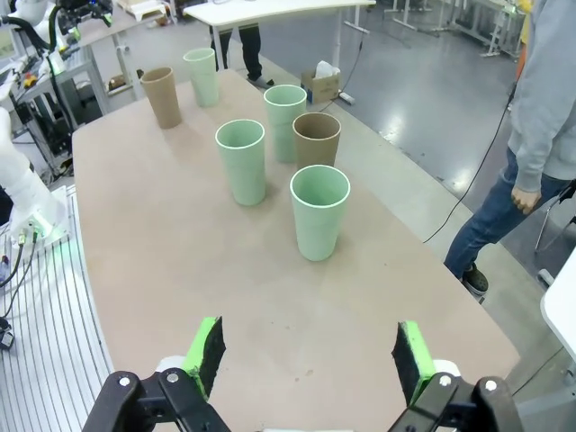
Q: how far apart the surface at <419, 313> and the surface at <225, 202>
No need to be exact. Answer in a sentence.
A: The straight-line distance between the surface at <419, 313> and the surface at <225, 202> is 44 centimetres.
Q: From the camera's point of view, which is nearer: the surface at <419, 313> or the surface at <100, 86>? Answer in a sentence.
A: Between the surface at <419, 313> and the surface at <100, 86>, the lens is nearest to the surface at <419, 313>.
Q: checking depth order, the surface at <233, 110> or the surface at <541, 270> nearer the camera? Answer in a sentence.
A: When the surface at <233, 110> and the surface at <541, 270> are compared by distance to the camera, the closer is the surface at <233, 110>.
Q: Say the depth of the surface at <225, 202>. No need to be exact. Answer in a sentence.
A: The surface at <225, 202> appears at a camera distance of 67 centimetres.
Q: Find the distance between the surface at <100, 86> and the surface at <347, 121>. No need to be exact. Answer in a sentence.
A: Taking depth into account, the surface at <100, 86> and the surface at <347, 121> are 196 centimetres apart.
